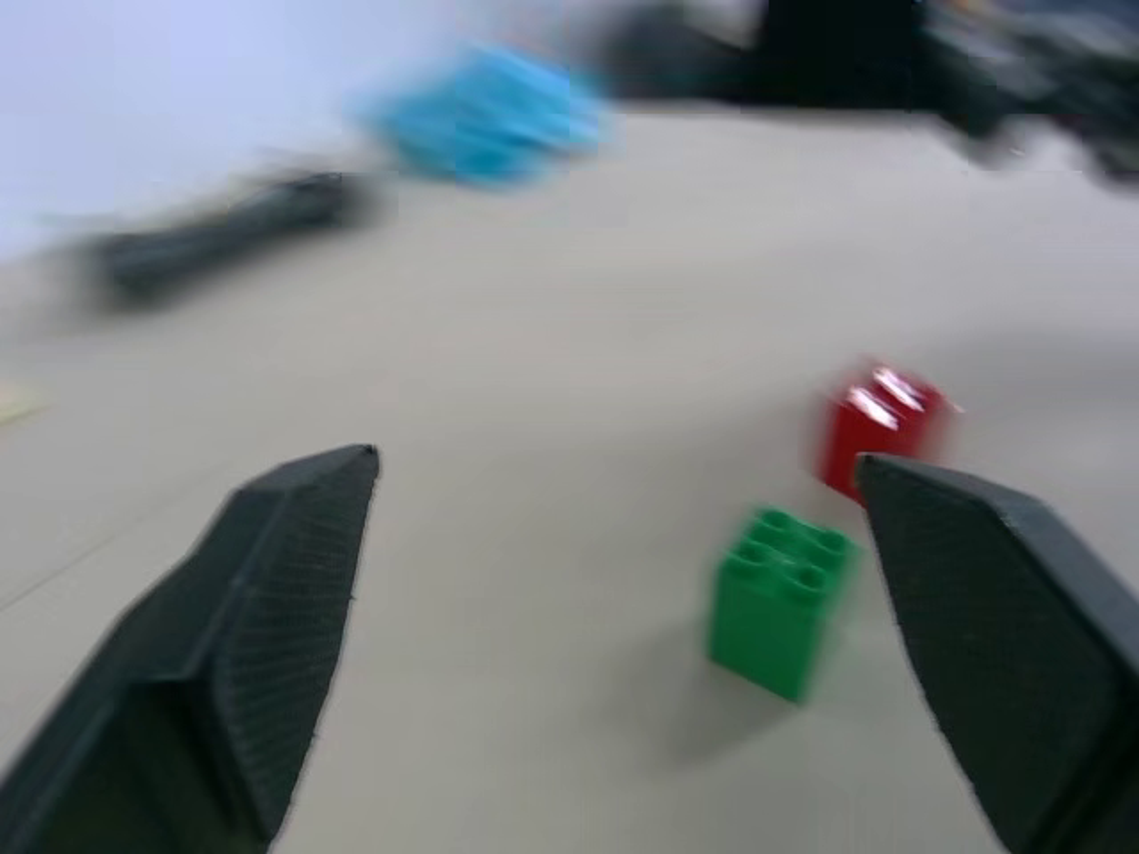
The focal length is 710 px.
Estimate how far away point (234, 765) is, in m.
0.06
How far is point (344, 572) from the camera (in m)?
0.09
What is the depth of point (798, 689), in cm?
19.2
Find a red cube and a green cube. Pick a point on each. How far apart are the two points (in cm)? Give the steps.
Red cube: at (887, 413), depth ≈ 25.2 cm
Green cube: at (780, 579), depth ≈ 18.7 cm
Gap in the image plane ≈ 7.4 cm
Depth gap = 25.2 - 18.7 = 6.5 cm
Distance = √(gap in the image plane² + depth gap²) = √(7.4² + 6.5²) = 9.8 cm
